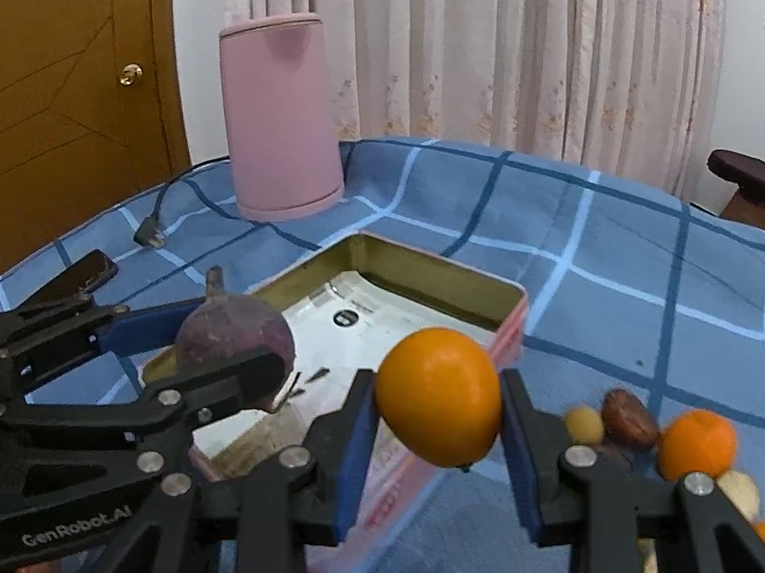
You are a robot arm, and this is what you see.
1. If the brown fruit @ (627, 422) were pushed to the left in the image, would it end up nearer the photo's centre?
Yes.
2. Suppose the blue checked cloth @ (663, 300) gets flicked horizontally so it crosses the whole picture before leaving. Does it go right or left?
Left.
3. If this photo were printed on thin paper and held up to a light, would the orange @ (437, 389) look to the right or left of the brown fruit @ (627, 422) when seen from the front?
Left.
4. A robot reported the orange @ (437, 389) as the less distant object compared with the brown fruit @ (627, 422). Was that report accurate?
Yes.
